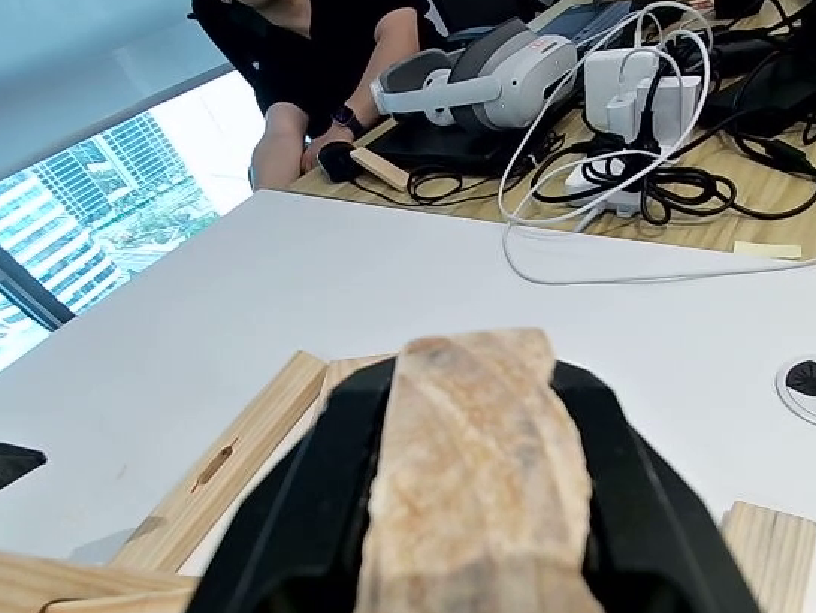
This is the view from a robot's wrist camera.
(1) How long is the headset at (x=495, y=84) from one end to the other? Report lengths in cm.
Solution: about 23 cm
